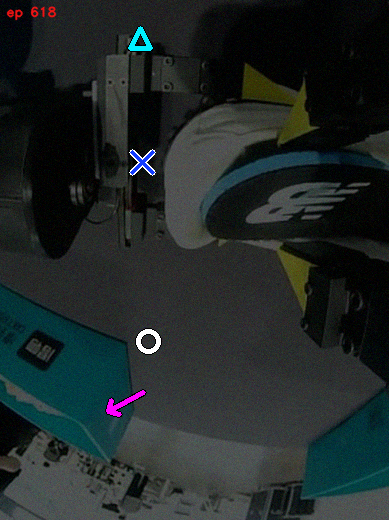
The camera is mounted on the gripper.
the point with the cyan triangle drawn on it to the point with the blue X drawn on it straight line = 10.4 cm
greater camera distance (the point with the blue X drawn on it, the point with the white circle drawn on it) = the point with the white circle drawn on it
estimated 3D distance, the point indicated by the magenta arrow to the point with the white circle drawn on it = 13.8 cm
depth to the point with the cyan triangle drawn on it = 16.3 cm
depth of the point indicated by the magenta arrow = 37.4 cm
